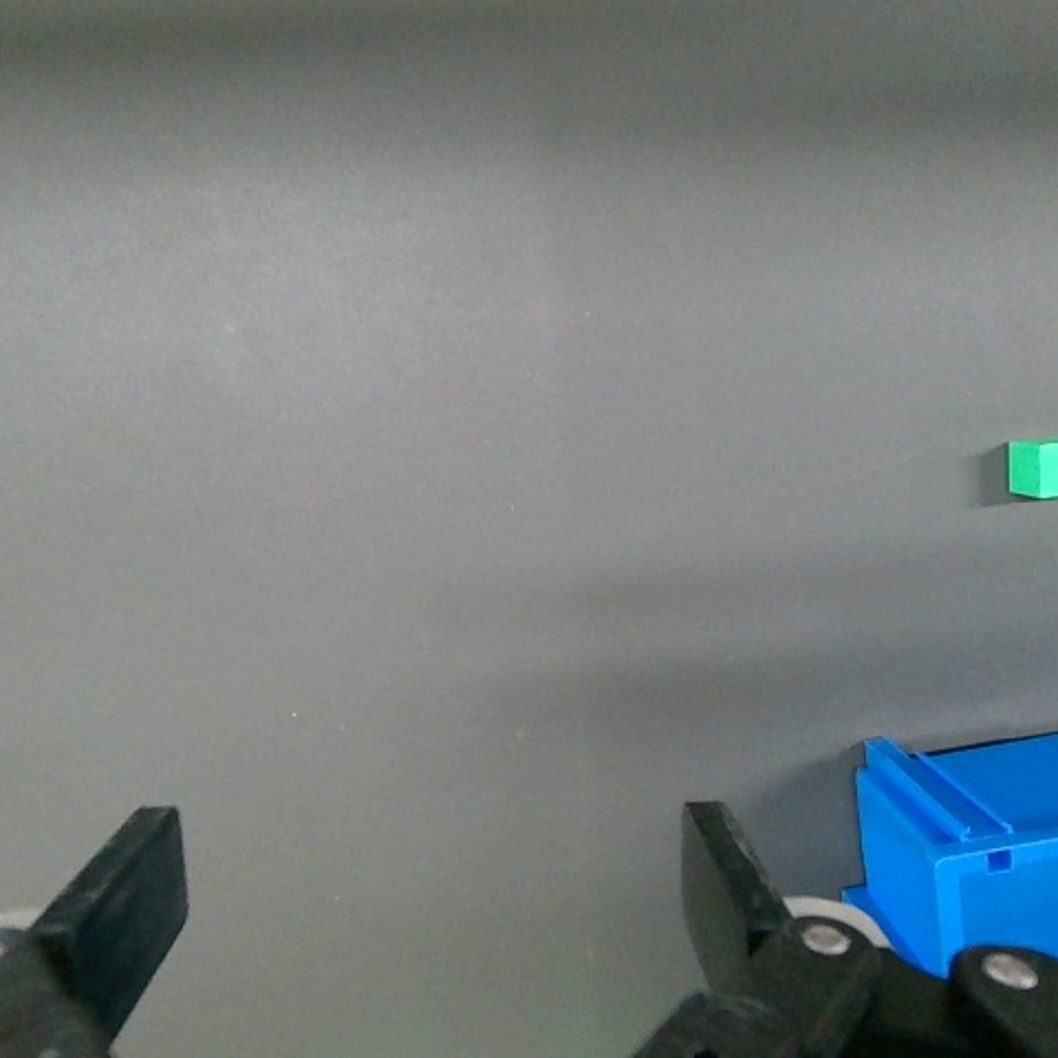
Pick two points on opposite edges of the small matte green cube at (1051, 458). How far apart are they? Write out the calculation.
Real size ≈ 3.9 cm
Endpoints: (1051, 437), (1051, 497)
Apparent size = 497 - 437 = 60 px
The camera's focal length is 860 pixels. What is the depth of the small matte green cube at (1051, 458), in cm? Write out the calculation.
Depth = focal length · real size / apparent size = 860 · 3.9 / 60 = 55.9 cm
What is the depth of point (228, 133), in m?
0.536
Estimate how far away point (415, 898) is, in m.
0.623
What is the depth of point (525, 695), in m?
0.600
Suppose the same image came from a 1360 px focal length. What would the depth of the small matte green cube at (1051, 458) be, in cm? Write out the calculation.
Depth = focal length · real size / apparent size = 1360 · 3.9 / 60 = 88.4 cm
